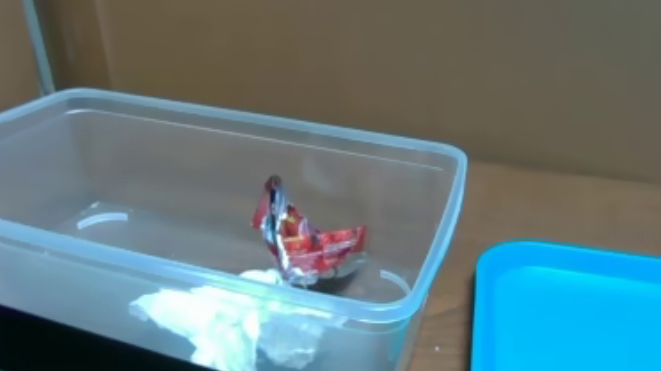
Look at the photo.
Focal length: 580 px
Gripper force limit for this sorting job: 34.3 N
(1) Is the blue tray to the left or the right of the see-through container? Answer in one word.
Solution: Right
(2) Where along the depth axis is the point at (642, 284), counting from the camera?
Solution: The point at (642, 284) sits about 41.5 centimetres away.
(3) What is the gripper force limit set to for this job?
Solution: 34.3 N
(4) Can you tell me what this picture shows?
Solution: A clear plastic container holding a crumpled red and silver wrapper and some crumpled white material sits on a brown surface beside a bright blue tray.
